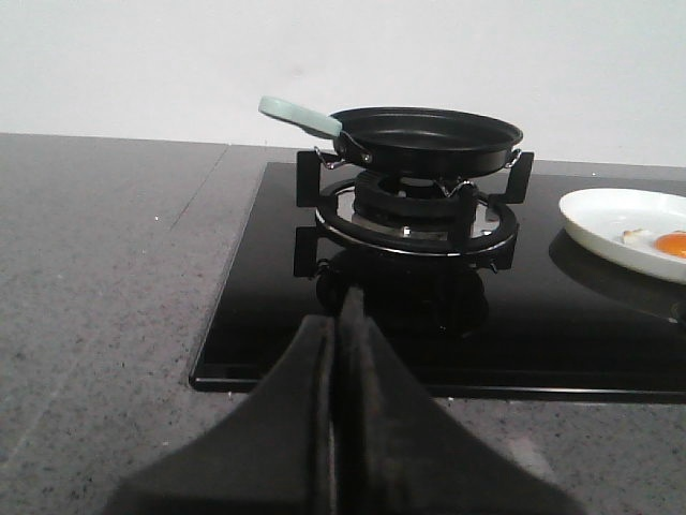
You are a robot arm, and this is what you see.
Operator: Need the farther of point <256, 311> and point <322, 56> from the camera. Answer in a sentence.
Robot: Of point <256, 311> and point <322, 56>, the one sitting further away is point <322, 56>.
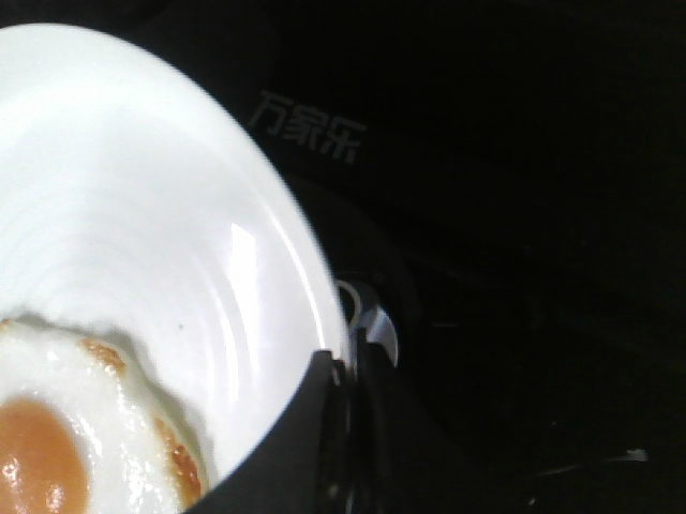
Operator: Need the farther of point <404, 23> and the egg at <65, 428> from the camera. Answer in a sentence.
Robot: Of point <404, 23> and the egg at <65, 428>, the one sitting further away is point <404, 23>.
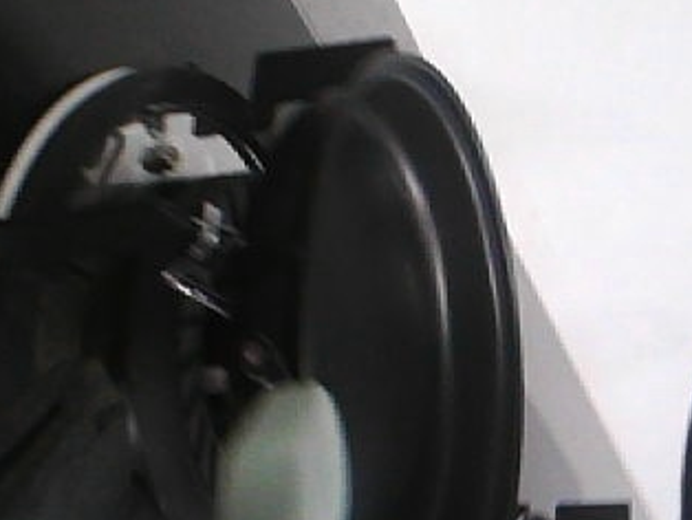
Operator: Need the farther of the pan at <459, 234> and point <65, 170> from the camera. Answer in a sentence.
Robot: Of the pan at <459, 234> and point <65, 170>, the one sitting further away is the pan at <459, 234>.
